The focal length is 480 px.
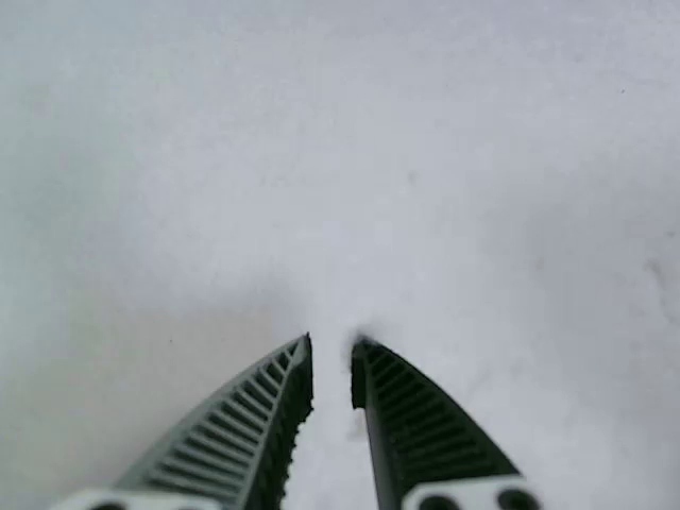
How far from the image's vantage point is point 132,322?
16.1 centimetres

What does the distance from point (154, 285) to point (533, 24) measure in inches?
7.22

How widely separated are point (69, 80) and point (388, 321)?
5.96 inches

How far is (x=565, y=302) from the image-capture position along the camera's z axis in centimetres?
17.0

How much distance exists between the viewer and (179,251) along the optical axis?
0.17 metres

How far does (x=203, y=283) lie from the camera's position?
0.543 feet

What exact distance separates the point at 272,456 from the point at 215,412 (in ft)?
0.05

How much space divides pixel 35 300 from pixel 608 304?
0.20 metres

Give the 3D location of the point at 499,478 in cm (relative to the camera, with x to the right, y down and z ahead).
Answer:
(2.9, 3.8, 8.1)

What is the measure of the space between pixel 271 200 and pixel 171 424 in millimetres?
81

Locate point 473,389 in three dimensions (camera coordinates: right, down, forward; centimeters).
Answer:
(4.8, 4.6, 16.0)

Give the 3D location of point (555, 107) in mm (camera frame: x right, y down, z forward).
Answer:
(90, -56, 192)

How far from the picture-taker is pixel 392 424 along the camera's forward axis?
0.10 meters

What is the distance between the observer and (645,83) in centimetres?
19.7

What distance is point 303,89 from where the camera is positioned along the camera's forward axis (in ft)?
0.62

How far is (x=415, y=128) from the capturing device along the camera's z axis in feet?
0.61

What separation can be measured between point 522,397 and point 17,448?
161 millimetres

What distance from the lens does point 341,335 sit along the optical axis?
0.535 feet
